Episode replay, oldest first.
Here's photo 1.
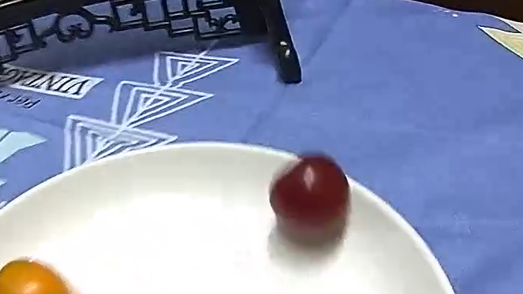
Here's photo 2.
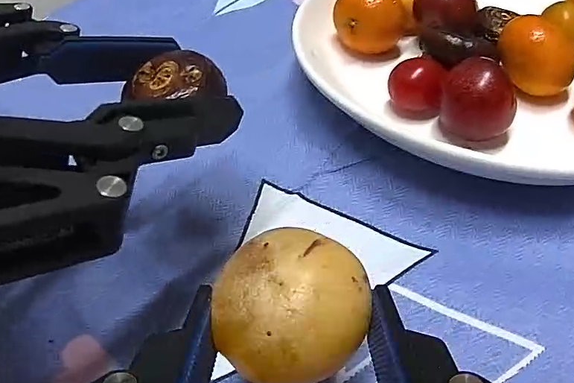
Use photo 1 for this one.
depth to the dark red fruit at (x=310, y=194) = 22.4 centimeters.
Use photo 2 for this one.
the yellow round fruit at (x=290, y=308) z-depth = 9.9 centimeters.
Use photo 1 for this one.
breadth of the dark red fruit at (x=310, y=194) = 3.9 centimeters.
